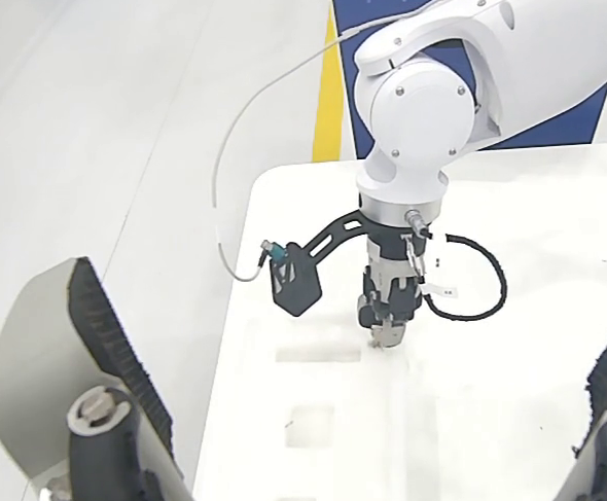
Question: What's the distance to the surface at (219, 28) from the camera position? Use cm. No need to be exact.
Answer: 241

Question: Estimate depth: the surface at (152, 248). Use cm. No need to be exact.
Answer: 162

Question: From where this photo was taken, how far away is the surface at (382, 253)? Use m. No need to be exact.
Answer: 0.44

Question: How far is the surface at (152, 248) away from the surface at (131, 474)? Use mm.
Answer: 1602

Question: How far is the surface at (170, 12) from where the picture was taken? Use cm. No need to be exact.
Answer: 261

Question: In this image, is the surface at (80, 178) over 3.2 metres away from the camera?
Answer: No

